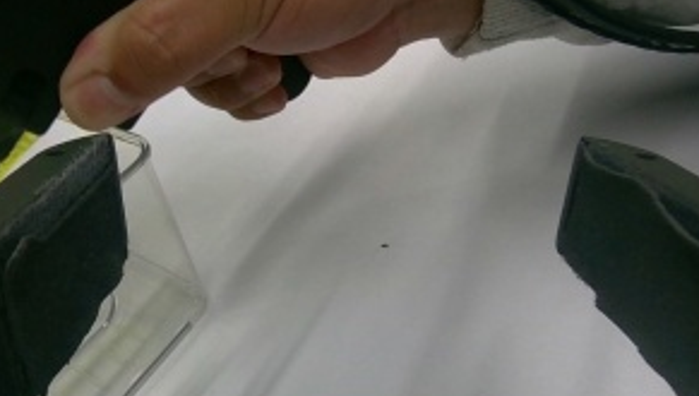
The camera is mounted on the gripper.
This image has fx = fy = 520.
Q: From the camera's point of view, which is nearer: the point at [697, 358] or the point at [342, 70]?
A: point at [697, 358]
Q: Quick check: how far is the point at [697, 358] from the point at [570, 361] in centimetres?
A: 10.8
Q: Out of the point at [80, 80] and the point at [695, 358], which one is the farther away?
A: point at [80, 80]
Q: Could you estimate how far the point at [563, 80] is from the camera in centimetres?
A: 29.5
